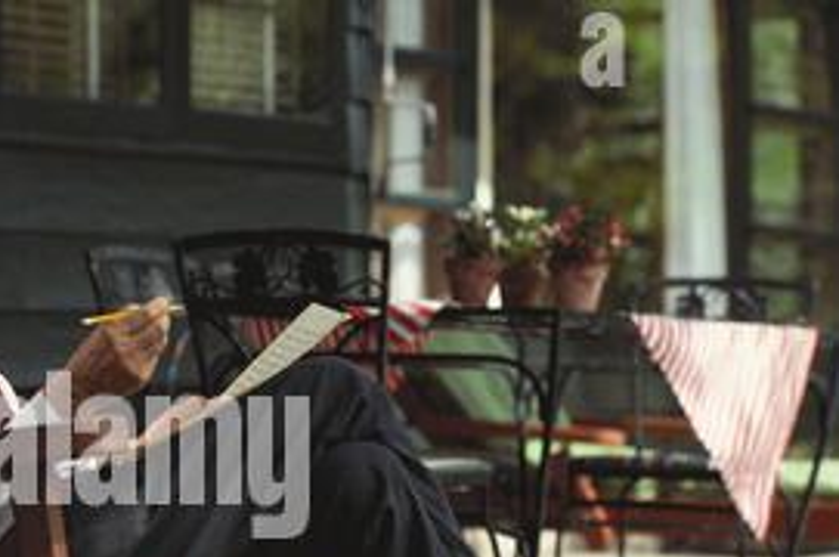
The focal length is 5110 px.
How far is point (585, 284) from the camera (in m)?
12.439
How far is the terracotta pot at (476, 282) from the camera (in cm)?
1254.7
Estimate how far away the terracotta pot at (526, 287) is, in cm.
1253.9
